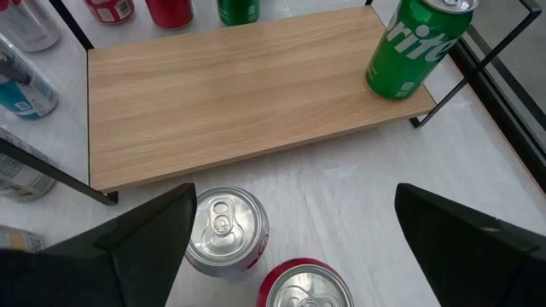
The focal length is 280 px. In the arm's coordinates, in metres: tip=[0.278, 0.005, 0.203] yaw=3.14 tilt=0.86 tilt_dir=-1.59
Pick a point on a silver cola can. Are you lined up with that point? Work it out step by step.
Silver cola can: pixel (230, 234)
Going straight down, the gripper lands at: (277, 263)
Error right in the picture ≈ -0.036 m
Error up in the picture ≈ 0.005 m
Picture right, in the arm's axes = (cos(yaw), sin(yaw)) = (cos(3.14), sin(3.14)) = (-1.000, 0.002)
Picture up, in the arm's axes = (-sin(yaw), cos(yaw)) = (-0.002, -1.000)
Move = error right · picture right + error up · picture up = -0.036 · (-1.000, 0.002) + 0.005 · (-0.002, -1.000) = (0.036, -0.005) m
Target = tip + move = (0.278, 0.005) + (0.036, -0.005) = (0.314, 0.000) m
Length of the move = √(0.036² + (-0.005)²) = 0.036 m
Lined up (within 0.02 m)? 0.036 ≥ 0.02, so no
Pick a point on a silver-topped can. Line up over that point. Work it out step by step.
Silver-topped can: pixel (302, 284)
Going straight down, the gripper lands at: (277, 263)
Error right in the picture ≈ 0.011 m
Error up in the picture ≈ -0.025 m
Picture right, in the arm's axes = (cos(yaw), sin(yaw)) = (cos(3.14), sin(3.14)) = (-1.000, 0.002)
Picture up, in the arm's axes = (-sin(yaw), cos(yaw)) = (-0.002, -1.000)
Move = error right · picture right + error up · picture up = 0.011 · (-1.000, 0.002) + (-0.025) · (-0.002, -1.000) = (-0.011, 0.025) m
Target = tip + move = (0.278, 0.005) + (-0.011, 0.025) = (0.267, 0.030) m
Length of the move = √((-0.011)² + 0.025²) = 0.027 m
Lined up to begin with (within 0.02 m)? 0.027 ≥ 0.02, so no
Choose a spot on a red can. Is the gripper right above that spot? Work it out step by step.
Red can: pixel (167, 20)
Going straight down, the gripper lands at: (277, 263)
Error right in the picture ≈ -0.162 m
Error up in the picture ≈ 0.336 m
Picture right, in the arm's axes = (cos(yaw), sin(yaw)) = (cos(3.14), sin(3.14)) = (-1.000, 0.002)
Picture up, in the arm's axes = (-sin(yaw), cos(yaw)) = (-0.002, -1.000)
Move = error right · picture right + error up · picture up = -0.162 · (-1.000, 0.002) + 0.336 · (-0.002, -1.000) = (0.161, -0.336) m
Target = tip + move = (0.278, 0.005) + (0.161, -0.336) = (0.439, -0.331) m
Length of the move = √(0.161² + (-0.336)²) = 0.373 m
Lined up (within 0.02 m)? 0.373 ≥ 0.02, so no
